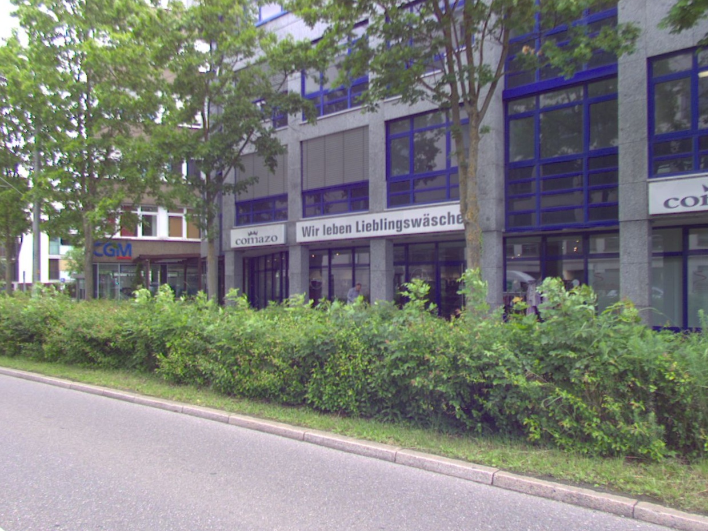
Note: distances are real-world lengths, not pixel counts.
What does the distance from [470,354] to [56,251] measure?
64.9m

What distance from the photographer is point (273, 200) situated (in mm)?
21682

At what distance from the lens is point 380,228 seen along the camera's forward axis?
18.1 meters

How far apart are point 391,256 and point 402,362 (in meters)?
12.7

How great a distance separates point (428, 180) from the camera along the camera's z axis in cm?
1745

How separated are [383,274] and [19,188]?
18321 millimetres

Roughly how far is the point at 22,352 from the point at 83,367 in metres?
2.27

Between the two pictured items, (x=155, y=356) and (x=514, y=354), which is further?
(x=155, y=356)

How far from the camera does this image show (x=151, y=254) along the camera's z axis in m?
32.4

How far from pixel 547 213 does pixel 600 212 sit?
4.54ft

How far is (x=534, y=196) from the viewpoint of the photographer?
15899 mm

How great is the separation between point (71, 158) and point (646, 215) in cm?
1956

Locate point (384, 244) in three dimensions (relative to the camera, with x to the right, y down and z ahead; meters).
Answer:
(0.96, -0.66, 18.27)

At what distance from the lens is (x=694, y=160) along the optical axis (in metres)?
13.1

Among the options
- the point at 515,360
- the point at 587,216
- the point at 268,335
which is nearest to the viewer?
the point at 515,360

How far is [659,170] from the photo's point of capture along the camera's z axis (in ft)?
44.1

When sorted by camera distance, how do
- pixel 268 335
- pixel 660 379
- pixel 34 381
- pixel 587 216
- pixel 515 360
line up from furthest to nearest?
1. pixel 587 216
2. pixel 34 381
3. pixel 268 335
4. pixel 515 360
5. pixel 660 379

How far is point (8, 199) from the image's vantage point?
24657mm

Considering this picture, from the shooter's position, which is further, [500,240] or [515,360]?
[500,240]

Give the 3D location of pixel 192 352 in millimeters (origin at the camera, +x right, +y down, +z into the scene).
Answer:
(-2445, 1286, 8501)

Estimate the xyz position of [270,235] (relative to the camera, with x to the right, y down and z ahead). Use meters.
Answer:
(-3.16, -1.10, 21.30)

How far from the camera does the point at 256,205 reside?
22114 millimetres

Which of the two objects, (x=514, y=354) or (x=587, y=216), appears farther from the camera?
(x=587, y=216)
